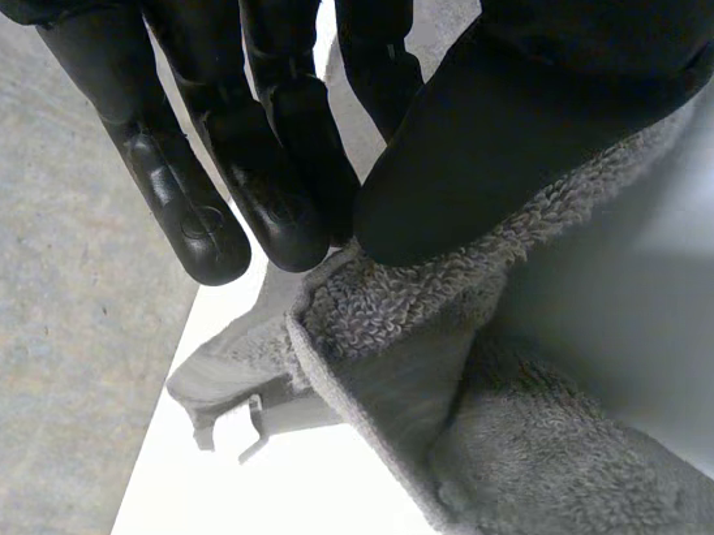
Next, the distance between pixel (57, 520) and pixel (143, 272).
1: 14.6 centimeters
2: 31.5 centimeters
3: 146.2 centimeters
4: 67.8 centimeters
2
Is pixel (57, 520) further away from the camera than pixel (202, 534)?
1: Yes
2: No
1
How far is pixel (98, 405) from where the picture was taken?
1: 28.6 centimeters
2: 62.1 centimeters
2
